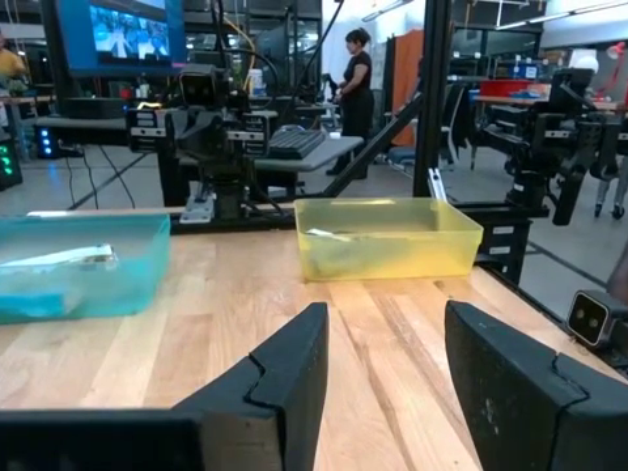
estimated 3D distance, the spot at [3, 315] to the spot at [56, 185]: 3806 mm
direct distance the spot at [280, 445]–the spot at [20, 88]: 4929 mm
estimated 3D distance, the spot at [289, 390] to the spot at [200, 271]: 554 mm
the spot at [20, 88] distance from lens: 4001 mm
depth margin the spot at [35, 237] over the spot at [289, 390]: 569 mm
